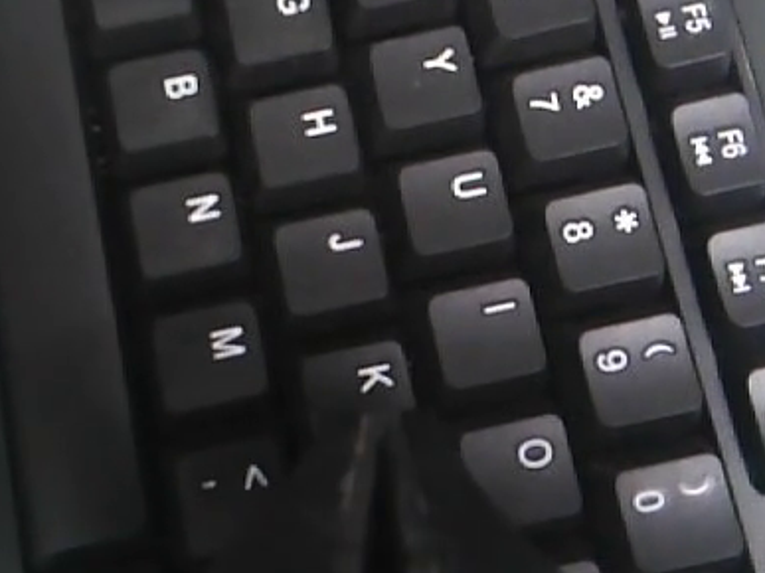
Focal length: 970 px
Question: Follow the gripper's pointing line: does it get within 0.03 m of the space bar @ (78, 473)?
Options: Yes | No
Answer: No

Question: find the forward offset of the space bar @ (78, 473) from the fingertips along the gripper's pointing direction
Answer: 0.5 in

